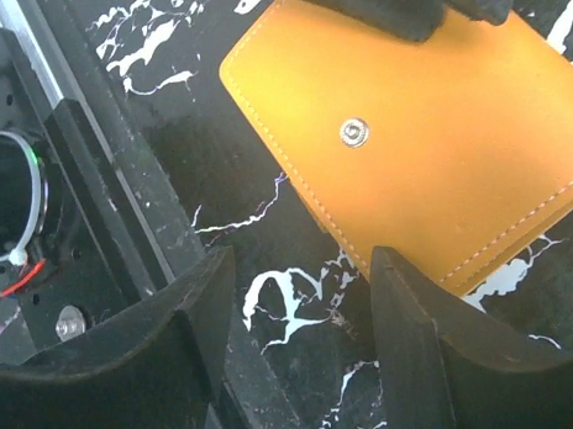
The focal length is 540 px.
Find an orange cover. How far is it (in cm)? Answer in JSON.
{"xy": [490, 148], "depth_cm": 14.0}
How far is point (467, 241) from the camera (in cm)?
14.1
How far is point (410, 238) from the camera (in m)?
0.148
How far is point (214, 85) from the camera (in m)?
0.217
